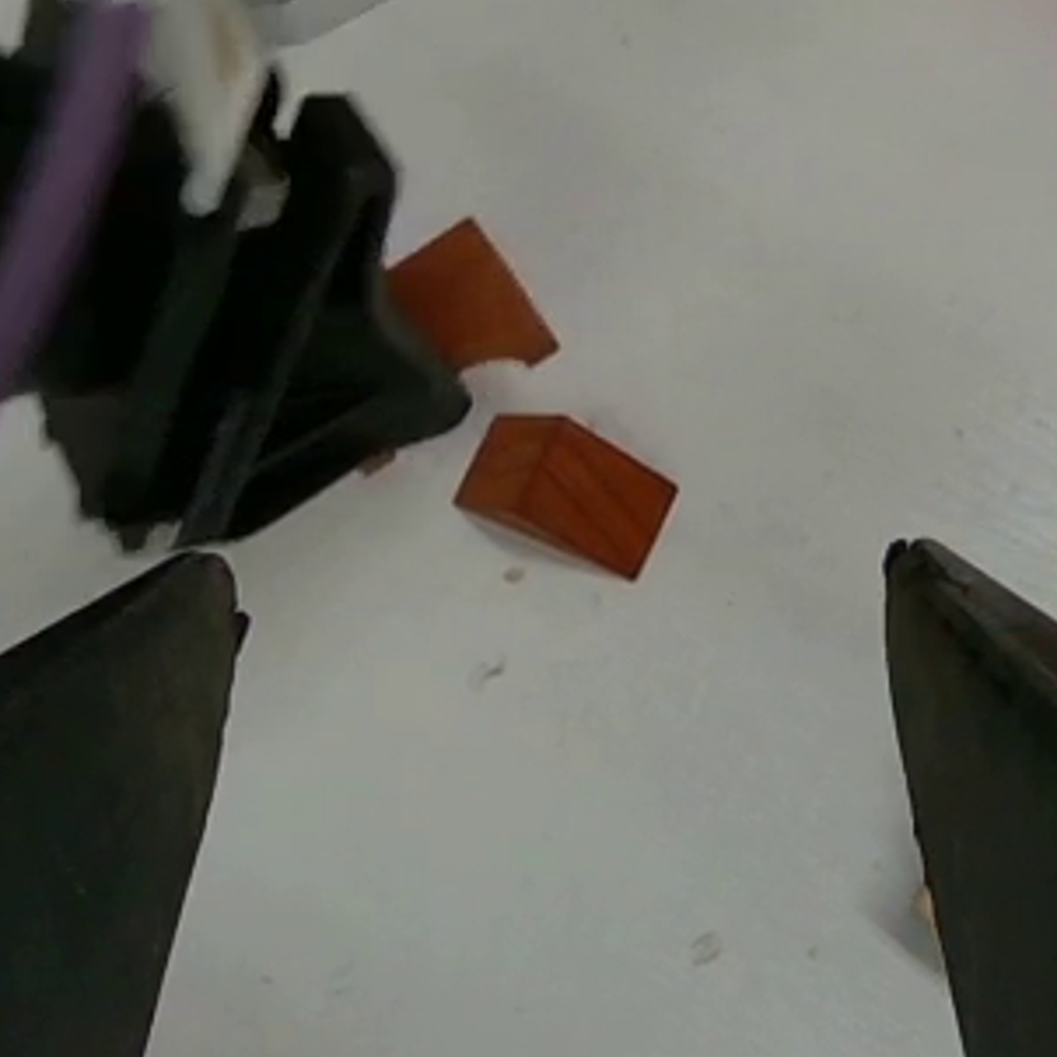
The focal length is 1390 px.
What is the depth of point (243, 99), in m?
0.210
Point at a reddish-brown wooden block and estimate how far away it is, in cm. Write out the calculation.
Location: (554, 484)
Endpoints: (480, 449), (660, 525)
Apparent size = √((660 - 480)² + (525 - 449)²) = 195 px
True size ≈ 5.5 cm
Depth = focal length × true size / apparent size = 1390 × 5.5 / 195 = 39.2 cm
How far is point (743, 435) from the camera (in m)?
0.382
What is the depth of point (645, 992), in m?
0.337
